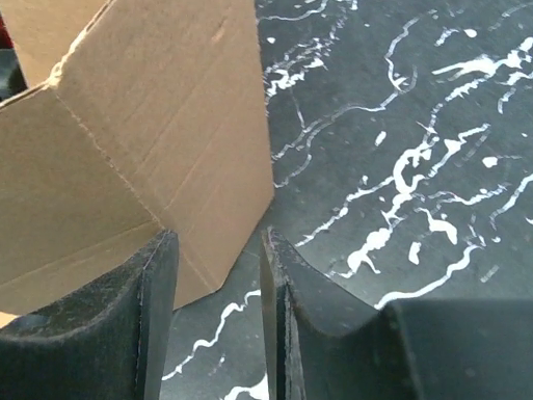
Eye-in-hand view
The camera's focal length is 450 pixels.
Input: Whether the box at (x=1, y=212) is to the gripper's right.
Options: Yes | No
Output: No
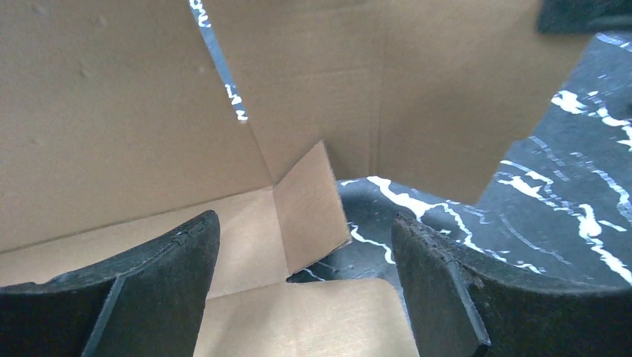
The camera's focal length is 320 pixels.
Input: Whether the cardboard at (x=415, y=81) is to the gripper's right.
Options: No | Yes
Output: Yes
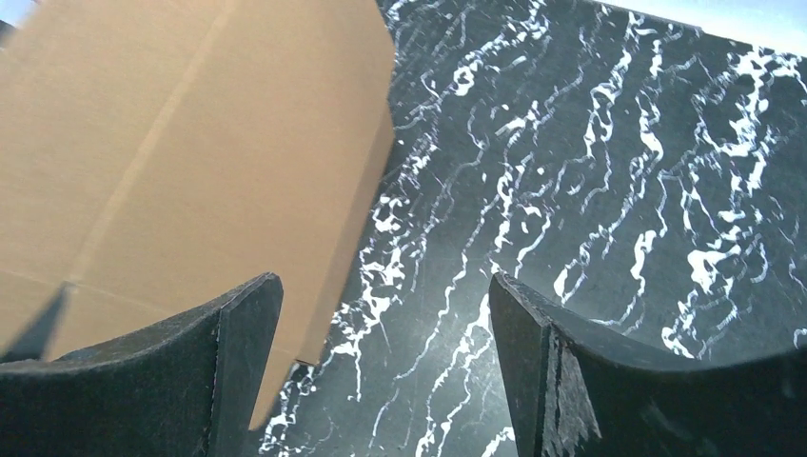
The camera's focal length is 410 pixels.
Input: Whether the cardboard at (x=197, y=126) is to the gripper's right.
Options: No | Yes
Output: No
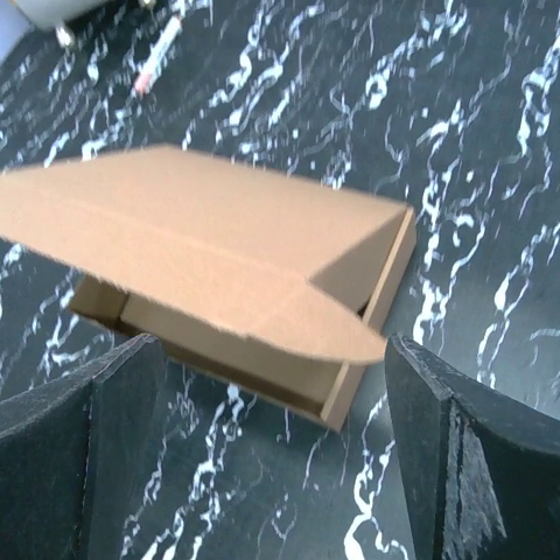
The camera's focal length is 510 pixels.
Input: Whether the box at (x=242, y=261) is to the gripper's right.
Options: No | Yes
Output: No
